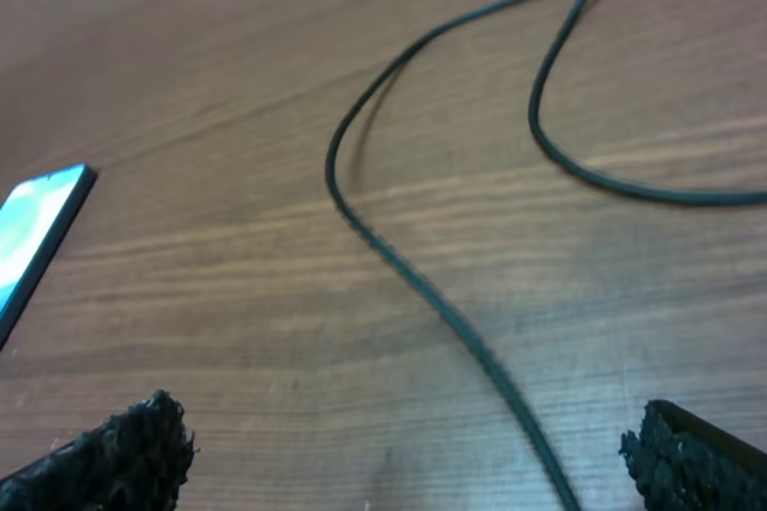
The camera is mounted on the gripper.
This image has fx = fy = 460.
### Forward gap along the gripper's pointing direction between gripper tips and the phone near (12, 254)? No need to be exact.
I'd say 19 cm.

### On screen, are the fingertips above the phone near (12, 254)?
No.

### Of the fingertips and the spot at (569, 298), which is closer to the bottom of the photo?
The fingertips are nearer the bottom of the photo than the spot at (569, 298).

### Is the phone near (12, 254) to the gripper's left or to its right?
Hmm, left.

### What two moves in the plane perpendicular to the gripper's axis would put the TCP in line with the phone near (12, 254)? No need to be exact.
The gripper should go 26 cm left and 5 cm down.

